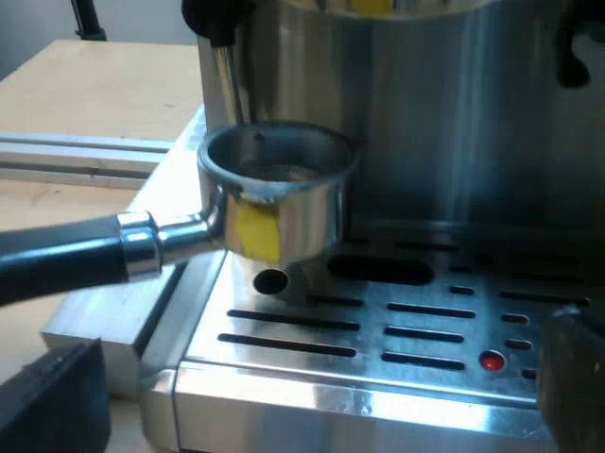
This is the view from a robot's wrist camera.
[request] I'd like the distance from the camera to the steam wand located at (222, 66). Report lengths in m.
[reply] 0.284 metres
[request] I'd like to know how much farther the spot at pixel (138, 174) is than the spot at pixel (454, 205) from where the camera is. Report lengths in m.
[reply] 0.134 metres
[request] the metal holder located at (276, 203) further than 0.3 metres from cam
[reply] no
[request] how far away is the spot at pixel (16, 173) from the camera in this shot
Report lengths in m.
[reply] 0.478 metres
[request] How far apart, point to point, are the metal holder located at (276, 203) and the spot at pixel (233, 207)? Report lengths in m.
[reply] 0.016 metres
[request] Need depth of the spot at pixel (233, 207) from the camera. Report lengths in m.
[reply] 0.204 metres
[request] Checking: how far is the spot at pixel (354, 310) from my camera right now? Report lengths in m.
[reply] 0.285 metres
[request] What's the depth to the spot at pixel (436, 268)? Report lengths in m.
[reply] 0.305 metres
